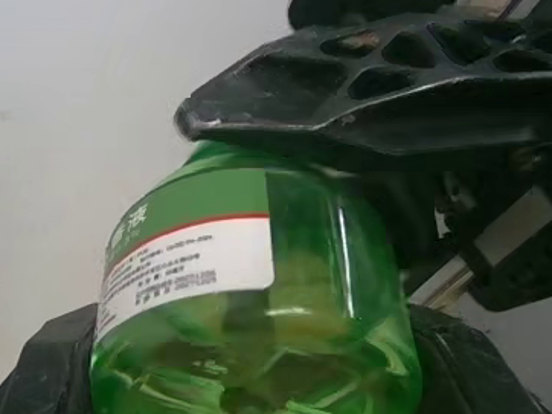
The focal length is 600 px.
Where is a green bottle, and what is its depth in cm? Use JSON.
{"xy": [253, 352], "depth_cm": 6.7}
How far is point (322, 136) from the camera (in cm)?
7.6
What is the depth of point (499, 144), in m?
0.086
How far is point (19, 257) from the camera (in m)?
0.296
